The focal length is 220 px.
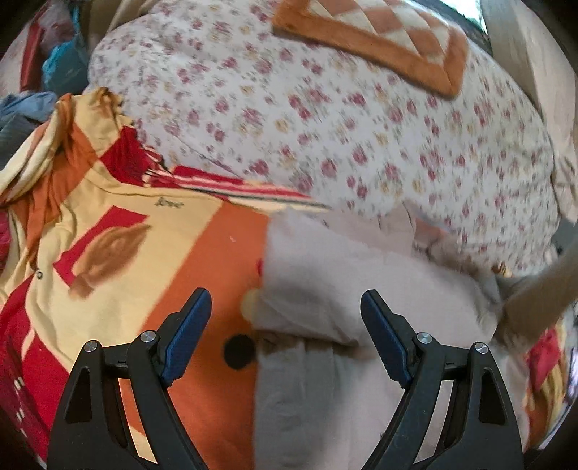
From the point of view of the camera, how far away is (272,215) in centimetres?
29.5

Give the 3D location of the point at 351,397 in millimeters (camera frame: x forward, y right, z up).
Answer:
(140, 53, -130)

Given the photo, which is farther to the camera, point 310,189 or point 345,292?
point 310,189

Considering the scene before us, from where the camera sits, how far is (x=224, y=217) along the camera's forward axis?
12.10 inches

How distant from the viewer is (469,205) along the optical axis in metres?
0.347

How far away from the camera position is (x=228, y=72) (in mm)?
334

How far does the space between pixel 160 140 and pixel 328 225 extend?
13.65 inches

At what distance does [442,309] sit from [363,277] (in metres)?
0.118

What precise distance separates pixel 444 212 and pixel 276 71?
41.2cm

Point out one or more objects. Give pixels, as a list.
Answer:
- orange-bordered checked mat (379,39)

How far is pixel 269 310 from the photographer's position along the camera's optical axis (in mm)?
184

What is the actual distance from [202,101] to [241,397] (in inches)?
17.38

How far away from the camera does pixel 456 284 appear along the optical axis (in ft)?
0.835

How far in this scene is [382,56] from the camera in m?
0.276

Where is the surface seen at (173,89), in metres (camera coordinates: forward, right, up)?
(0.330, -0.223, 0.294)

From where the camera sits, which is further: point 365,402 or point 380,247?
point 380,247

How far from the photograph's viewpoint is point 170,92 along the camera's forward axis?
0.330m

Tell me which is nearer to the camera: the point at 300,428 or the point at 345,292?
the point at 300,428
